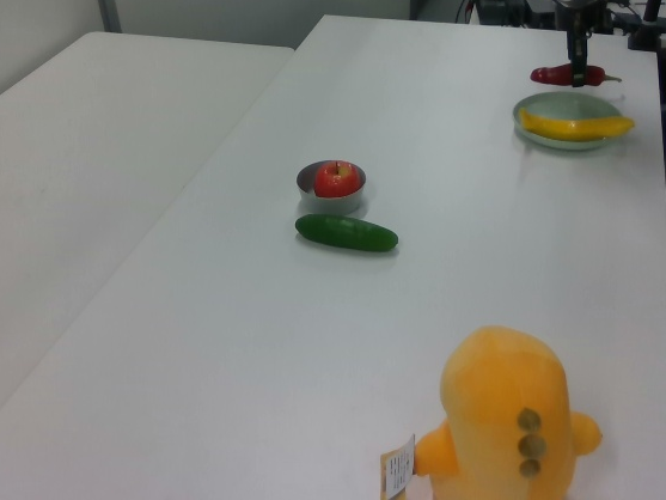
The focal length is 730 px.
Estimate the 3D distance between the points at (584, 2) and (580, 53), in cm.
18.0
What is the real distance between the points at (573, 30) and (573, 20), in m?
0.020
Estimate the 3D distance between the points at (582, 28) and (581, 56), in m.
0.052
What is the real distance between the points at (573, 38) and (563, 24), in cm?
3.3
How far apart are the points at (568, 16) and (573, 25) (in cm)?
2.1
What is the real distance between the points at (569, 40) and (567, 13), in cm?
6.5
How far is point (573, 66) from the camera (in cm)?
138.4
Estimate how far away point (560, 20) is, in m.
1.365
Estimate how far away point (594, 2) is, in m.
1.335
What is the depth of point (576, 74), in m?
1.421
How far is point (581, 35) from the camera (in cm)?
136.0
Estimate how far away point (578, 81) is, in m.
1.433
